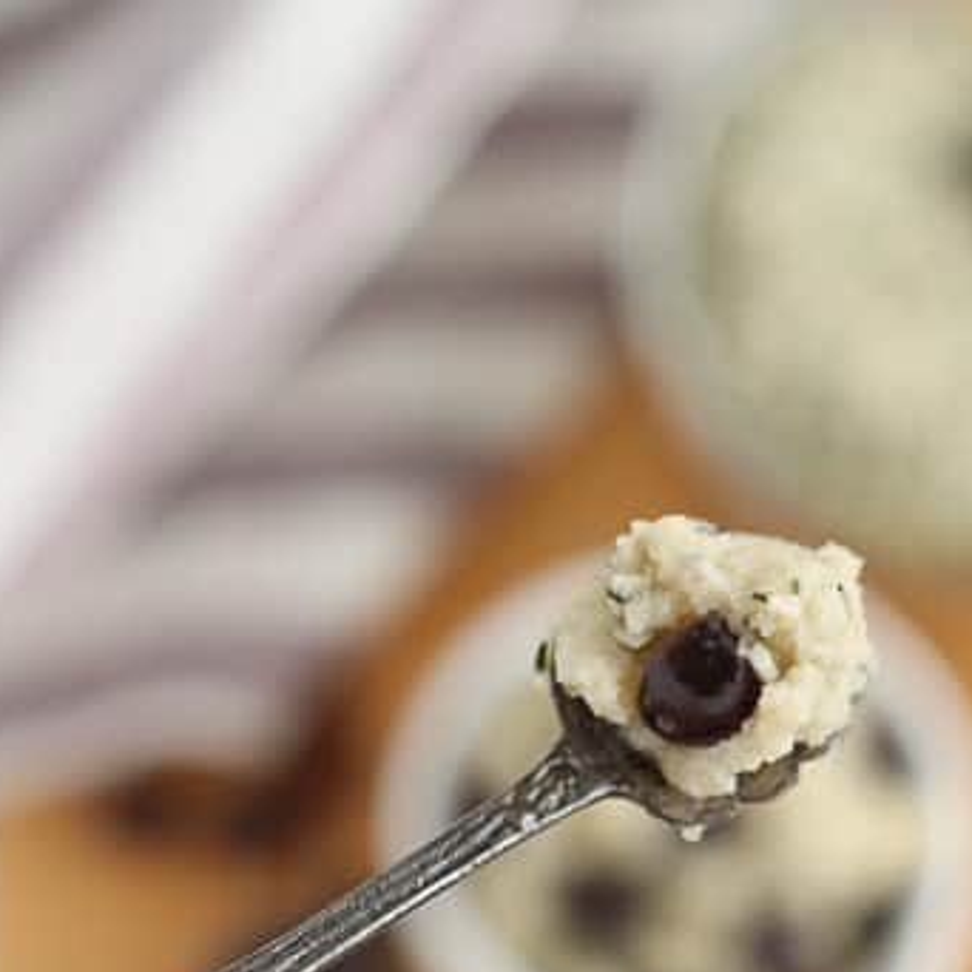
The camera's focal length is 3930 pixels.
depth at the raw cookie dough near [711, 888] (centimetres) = 52
